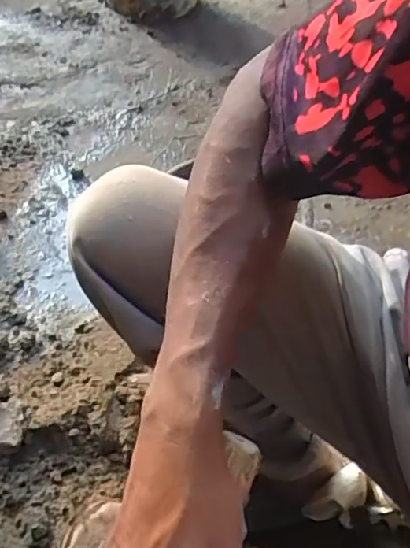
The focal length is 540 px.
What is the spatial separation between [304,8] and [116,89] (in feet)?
2.482

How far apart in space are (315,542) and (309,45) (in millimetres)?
548

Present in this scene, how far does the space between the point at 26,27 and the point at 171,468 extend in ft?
4.845

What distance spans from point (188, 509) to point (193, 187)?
7.00 inches

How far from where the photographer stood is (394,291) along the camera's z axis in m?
0.458

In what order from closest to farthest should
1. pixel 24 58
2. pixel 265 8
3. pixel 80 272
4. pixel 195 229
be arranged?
pixel 195 229 < pixel 80 272 < pixel 24 58 < pixel 265 8

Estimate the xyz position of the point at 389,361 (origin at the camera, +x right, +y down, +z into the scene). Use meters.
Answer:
(0.142, 0.067, 0.429)

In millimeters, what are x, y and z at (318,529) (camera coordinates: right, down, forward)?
(127, 287, 638)

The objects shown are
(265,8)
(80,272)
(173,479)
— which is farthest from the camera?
(265,8)

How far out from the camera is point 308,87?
0.293 meters

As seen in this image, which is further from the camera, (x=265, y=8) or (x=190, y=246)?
(x=265, y=8)

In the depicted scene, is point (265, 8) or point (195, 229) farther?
point (265, 8)

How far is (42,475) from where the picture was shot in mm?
677

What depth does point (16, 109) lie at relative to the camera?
1.211 m

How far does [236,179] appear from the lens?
317 millimetres

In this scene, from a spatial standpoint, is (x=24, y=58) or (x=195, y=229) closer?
(x=195, y=229)

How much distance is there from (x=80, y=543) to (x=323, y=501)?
27.0 cm

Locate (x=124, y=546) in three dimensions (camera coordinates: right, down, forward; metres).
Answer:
(-0.042, 0.141, 0.289)

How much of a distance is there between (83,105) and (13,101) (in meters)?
0.168

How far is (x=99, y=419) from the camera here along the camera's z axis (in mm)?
691

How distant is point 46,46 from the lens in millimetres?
1376

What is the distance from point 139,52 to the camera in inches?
55.60

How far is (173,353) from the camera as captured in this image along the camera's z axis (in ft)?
0.975
